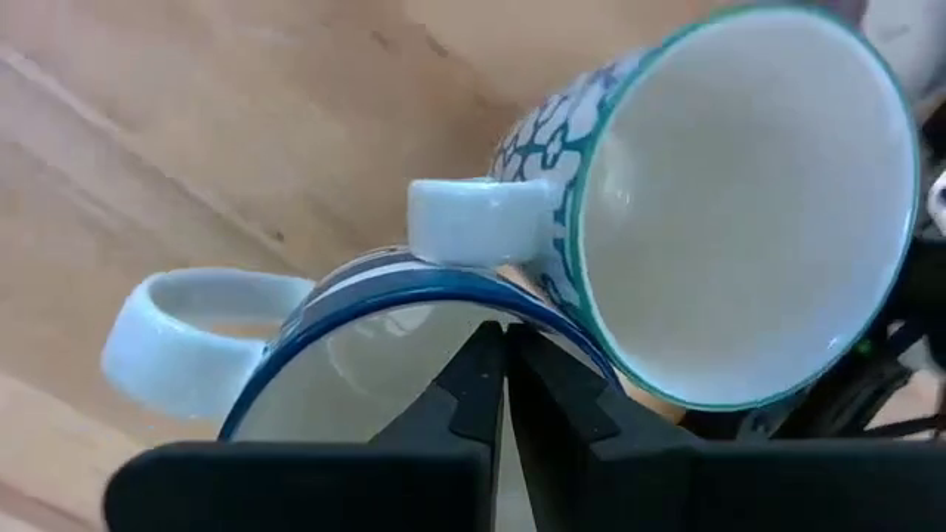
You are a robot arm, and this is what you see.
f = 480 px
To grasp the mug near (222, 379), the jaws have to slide left.
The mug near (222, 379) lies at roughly 10.1cm from the camera.
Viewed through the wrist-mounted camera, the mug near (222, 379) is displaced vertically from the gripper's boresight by 0.2cm down.
